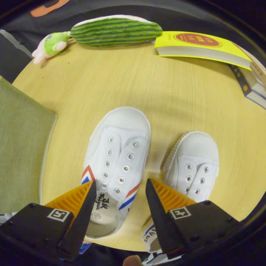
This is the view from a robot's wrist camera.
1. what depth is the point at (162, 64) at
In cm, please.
I'd say 25.0 centimeters.
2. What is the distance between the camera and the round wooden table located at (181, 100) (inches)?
Roughly 8.6 inches.
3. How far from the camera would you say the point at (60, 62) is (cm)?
Maybe 29.2 centimeters.
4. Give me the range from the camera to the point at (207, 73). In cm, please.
Roughly 24.0 centimeters from the viewpoint.
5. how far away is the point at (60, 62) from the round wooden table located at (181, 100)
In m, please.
Straight line: 0.416 meters.
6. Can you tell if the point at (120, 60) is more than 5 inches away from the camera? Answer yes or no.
yes
